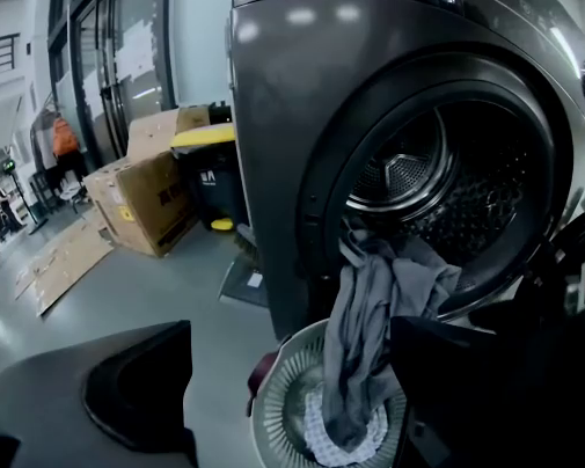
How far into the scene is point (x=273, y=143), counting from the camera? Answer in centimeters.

17 centimeters.

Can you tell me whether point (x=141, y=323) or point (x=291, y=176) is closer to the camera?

Point (x=291, y=176).

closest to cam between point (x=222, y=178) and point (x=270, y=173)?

Point (x=270, y=173).

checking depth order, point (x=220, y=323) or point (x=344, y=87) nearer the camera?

Point (x=344, y=87).

